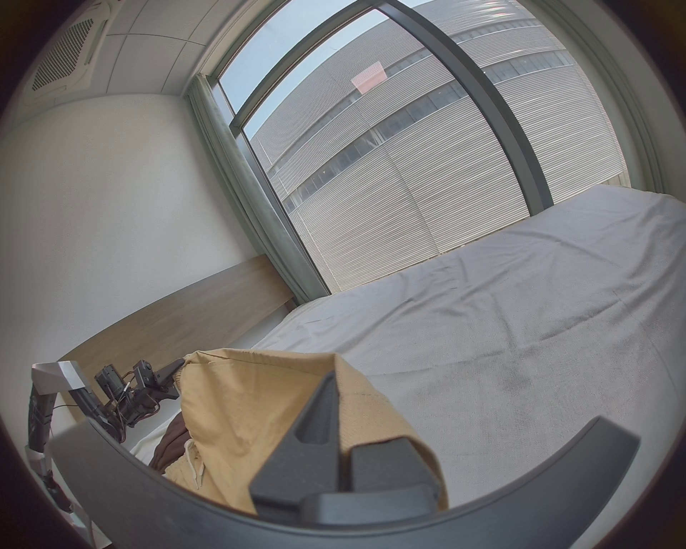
1. In this picture, how far from the camera is the surface at (262, 343)?
917 millimetres
2. In this picture, how far from the camera is the surface at (311, 291)?
1266 millimetres
3. In this picture, how far from the camera is the surface at (464, 426)?
157 millimetres
4. In this picture, how far from the camera is the surface at (244, 208)?
1210 millimetres
5. In this picture, how far from the camera is the surface at (229, 162)?
1097 millimetres
